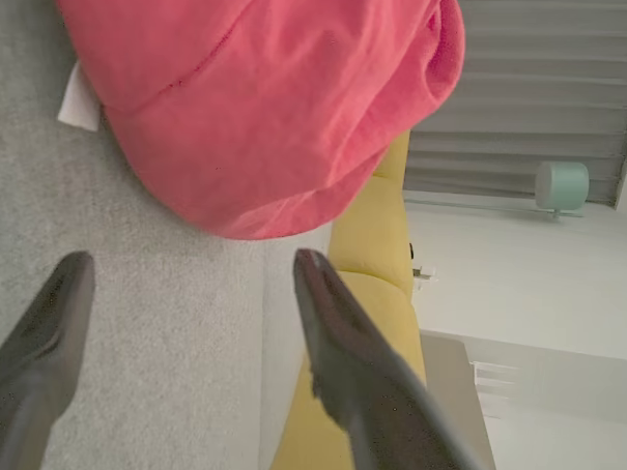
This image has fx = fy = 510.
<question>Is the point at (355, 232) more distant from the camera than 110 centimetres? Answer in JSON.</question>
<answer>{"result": true}</answer>
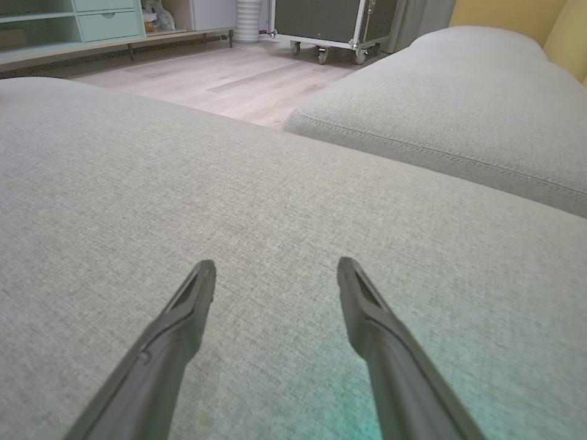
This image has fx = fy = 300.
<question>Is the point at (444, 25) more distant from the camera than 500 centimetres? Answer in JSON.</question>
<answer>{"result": false}</answer>
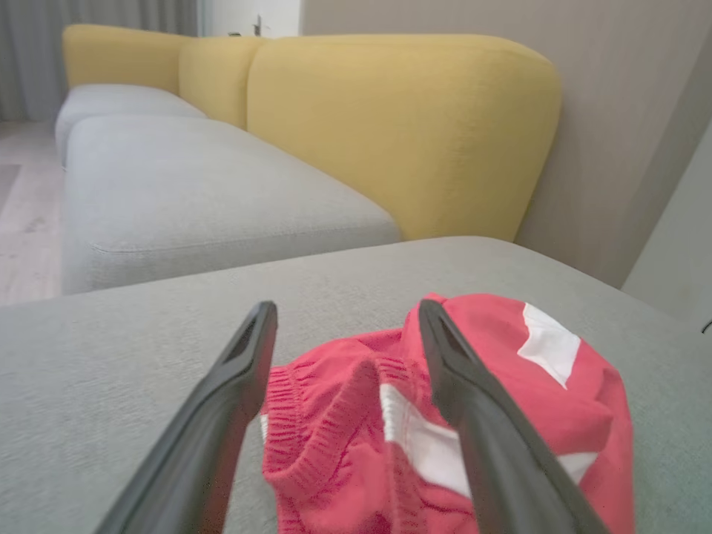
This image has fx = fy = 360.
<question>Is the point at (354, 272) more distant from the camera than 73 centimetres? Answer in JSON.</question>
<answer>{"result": false}</answer>
